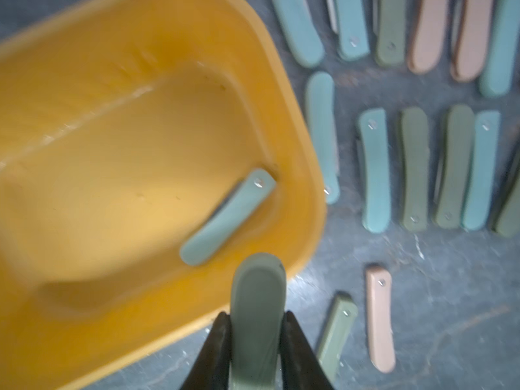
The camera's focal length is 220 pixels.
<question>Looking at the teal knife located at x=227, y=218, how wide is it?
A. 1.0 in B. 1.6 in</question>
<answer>A</answer>
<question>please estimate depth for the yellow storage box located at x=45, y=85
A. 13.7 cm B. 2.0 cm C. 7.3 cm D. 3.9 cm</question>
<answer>A</answer>
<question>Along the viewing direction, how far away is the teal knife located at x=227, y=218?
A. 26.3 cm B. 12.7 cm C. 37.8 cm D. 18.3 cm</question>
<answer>D</answer>
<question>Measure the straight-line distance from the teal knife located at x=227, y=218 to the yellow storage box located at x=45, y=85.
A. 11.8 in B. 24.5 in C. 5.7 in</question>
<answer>C</answer>
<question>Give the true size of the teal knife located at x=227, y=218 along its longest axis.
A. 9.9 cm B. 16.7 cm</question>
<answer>A</answer>
